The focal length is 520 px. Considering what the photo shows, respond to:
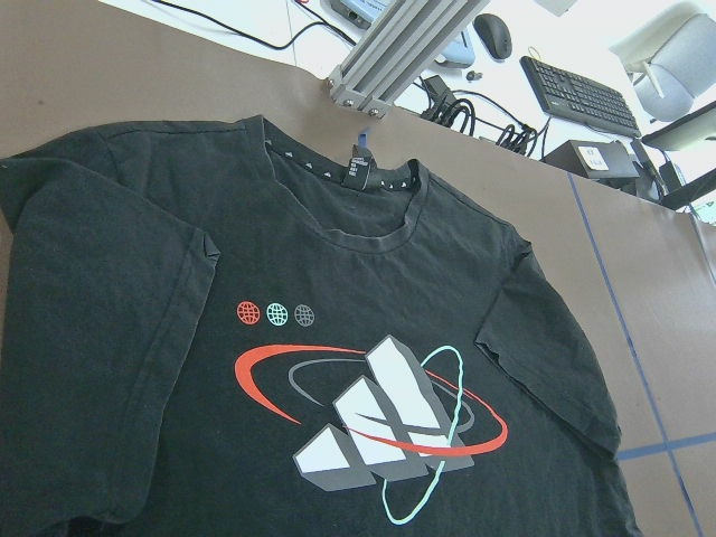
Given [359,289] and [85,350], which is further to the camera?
[359,289]

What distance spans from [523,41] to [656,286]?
680 millimetres

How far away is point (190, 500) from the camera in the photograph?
307 millimetres

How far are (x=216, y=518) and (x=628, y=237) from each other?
748 mm

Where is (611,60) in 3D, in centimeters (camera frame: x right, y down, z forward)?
(74.5, -62.1, 152.9)

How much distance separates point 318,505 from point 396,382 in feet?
0.39

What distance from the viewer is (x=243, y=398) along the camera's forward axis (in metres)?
0.35

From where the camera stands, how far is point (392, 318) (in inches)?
18.01

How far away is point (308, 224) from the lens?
444 mm

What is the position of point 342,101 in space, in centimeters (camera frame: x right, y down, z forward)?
(-1.6, -17.3, 52.9)

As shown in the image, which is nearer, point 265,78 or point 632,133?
point 265,78

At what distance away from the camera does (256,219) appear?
0.42 metres

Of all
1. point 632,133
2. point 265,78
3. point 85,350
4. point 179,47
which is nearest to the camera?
point 85,350

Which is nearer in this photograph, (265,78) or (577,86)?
(265,78)

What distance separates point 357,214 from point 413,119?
0.606 ft

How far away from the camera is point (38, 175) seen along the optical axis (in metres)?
0.32

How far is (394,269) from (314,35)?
0.44 m

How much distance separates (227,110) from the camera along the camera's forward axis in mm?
451

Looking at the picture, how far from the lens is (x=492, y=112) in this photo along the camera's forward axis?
0.96 m

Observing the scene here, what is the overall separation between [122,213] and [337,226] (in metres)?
0.18

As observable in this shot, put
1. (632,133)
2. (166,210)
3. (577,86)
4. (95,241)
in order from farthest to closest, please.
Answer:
(632,133) > (577,86) > (166,210) > (95,241)

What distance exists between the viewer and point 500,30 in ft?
3.50

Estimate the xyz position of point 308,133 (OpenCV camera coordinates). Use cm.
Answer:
(-4.8, -13.1, 49.6)
